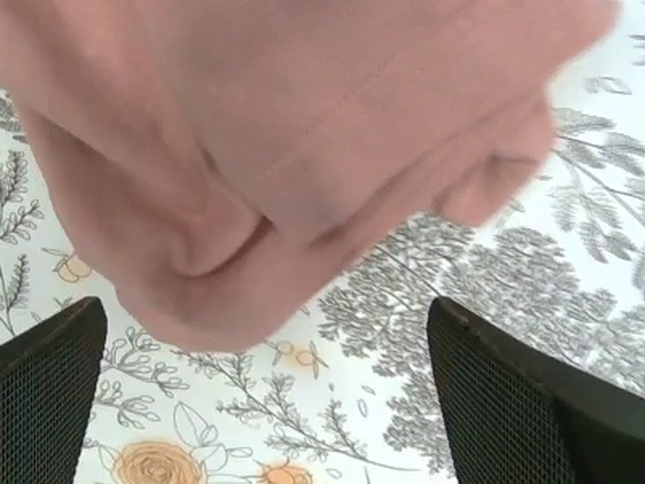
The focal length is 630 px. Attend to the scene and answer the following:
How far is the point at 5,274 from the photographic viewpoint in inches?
8.77

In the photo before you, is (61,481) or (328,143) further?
(328,143)

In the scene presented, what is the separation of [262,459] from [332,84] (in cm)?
17.6

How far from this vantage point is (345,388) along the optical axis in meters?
0.247

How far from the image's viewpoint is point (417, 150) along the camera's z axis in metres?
0.167

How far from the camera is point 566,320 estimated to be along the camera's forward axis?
0.752 ft

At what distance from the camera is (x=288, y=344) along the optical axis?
0.237 m

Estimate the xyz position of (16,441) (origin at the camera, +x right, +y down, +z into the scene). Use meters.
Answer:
(-0.047, 0.031, 0.095)

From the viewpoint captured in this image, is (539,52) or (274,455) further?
(274,455)

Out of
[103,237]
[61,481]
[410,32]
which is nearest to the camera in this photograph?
[61,481]

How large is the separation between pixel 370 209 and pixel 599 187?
0.254ft

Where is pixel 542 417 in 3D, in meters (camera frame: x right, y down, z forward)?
(0.030, 0.024, 0.089)

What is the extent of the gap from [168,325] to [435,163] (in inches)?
3.53

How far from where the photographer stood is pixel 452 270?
220mm

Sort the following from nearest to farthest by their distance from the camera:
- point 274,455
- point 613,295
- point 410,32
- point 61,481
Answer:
point 61,481 < point 410,32 < point 613,295 < point 274,455

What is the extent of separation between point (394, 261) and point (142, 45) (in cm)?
10.7

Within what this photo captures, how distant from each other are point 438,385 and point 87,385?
0.077 m

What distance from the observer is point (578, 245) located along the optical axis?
0.214 meters

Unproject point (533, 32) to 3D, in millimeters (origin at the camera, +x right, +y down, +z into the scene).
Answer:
(50, -50, 155)

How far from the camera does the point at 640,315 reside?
0.748ft

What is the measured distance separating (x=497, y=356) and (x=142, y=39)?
124 mm

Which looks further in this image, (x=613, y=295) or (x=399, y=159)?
(x=613, y=295)

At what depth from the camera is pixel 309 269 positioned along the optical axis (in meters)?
0.187
